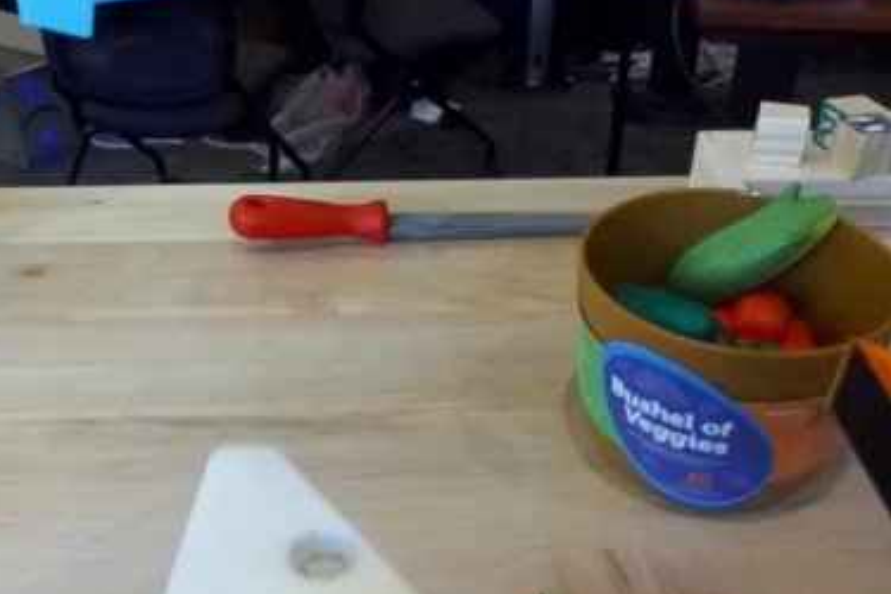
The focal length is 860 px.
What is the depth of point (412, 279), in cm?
54.9
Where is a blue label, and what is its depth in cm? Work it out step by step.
Position in the image: (699, 447)
Endpoints: (605, 381), (758, 489)
Span in the image = √((758 − 605)² + (489 − 381)²) = 187 px
Real span ≈ 7.9 cm
Depth = focal length × real span ÷ span in the image = 860 × 7.9 ÷ 187 = 36.3 cm
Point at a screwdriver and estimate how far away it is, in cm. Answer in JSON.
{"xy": [272, 219], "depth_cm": 56.7}
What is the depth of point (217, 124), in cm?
193.9
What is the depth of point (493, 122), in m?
3.025
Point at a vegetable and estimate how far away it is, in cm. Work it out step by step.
Position in the image: (735, 260)
Endpoints: (739, 222), (771, 277)
Span in the image = √((771 − 739)² + (277 − 222)²) = 64 px
Real span ≈ 3.0 cm
Depth = focal length × real span ÷ span in the image = 860 × 3.0 ÷ 64 = 40.3 cm
